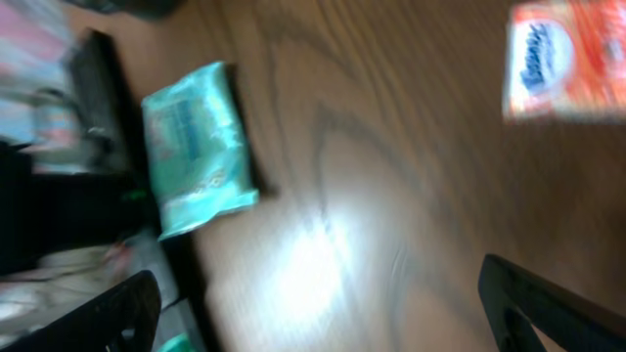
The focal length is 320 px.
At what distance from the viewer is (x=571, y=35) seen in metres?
0.14

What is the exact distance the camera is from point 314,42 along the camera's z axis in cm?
23.2

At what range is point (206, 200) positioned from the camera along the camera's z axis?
0.770 feet

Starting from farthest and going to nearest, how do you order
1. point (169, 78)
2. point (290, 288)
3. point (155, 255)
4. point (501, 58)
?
1. point (169, 78)
2. point (155, 255)
3. point (290, 288)
4. point (501, 58)

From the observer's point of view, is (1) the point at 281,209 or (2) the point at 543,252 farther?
(1) the point at 281,209

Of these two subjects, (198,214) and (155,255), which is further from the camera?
(155,255)

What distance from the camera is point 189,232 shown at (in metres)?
0.28

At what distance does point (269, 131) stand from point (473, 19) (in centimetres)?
15.3

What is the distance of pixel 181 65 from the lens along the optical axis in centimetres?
29.2

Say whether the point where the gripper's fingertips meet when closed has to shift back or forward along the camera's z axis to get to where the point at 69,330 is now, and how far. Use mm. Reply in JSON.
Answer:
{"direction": "back", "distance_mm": 33}

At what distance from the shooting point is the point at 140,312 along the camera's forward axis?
0.279ft

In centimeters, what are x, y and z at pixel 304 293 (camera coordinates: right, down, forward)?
(-0.4, 8.5, 22.6)

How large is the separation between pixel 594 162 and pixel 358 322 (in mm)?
160

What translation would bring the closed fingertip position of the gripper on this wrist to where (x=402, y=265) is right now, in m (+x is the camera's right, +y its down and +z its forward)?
(0.058, 0.022, 0.102)

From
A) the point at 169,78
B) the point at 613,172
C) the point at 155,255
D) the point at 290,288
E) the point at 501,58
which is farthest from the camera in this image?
the point at 169,78

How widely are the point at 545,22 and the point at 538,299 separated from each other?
5.37 inches

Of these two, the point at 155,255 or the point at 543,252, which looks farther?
the point at 155,255

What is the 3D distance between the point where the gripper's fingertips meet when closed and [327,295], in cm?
13.3

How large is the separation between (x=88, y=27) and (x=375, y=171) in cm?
34.8

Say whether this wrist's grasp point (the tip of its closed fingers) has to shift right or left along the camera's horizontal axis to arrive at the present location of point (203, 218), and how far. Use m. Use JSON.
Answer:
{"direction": "left", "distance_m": 0.079}

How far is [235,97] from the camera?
263 millimetres

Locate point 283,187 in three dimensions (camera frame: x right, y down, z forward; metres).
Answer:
(-0.020, 0.009, 0.238)

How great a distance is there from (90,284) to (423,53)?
316mm

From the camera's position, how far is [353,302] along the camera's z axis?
0.21 metres

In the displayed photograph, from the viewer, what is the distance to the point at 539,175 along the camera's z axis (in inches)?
6.62

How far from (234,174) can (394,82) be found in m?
0.13

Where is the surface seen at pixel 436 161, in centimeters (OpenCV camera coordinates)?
(7.6, -0.8, 19.1)
